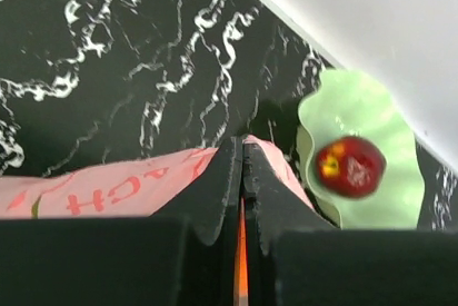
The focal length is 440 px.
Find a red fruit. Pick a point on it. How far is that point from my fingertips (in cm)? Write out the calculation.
Where the fingertips would meet: pixel (243, 155), depth ≈ 14.9 cm
Red fruit: pixel (350, 166), depth ≈ 49.8 cm
Forward = object depth - fingertip depth = 49.8 - 14.9 = 34.9 cm
Right of the fingertips ≈ 11.8 cm
Down from the fingertips ≈ 5.8 cm
Distance = sqrt(forward^2 + right^2 + down^2) = sqrt(34.9^2 + 11.8^2 + 5.8^2) = 37.3 cm
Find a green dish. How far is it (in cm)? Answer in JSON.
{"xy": [350, 105], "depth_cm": 57.8}
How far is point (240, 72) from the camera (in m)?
0.516
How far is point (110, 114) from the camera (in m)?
0.392
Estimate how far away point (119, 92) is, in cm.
40.5
